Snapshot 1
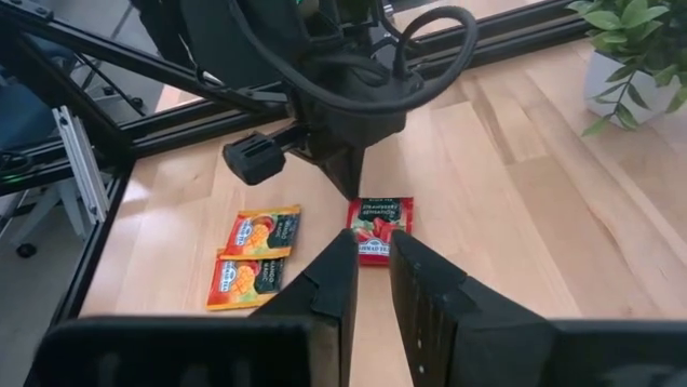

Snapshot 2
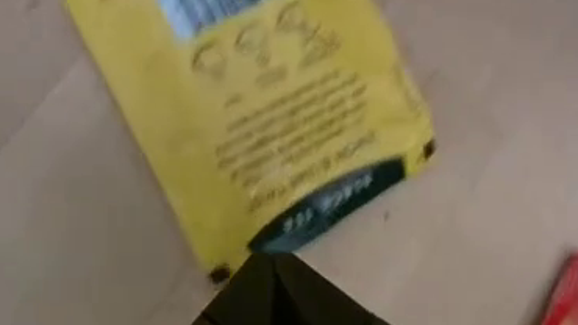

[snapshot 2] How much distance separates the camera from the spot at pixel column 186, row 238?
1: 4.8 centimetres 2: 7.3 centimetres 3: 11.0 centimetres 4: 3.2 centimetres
3
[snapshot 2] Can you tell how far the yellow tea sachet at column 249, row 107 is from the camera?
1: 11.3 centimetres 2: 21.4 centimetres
1
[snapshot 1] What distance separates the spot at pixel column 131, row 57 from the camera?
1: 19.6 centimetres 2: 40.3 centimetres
2
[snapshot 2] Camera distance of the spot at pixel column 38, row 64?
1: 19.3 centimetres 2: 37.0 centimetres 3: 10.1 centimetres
3
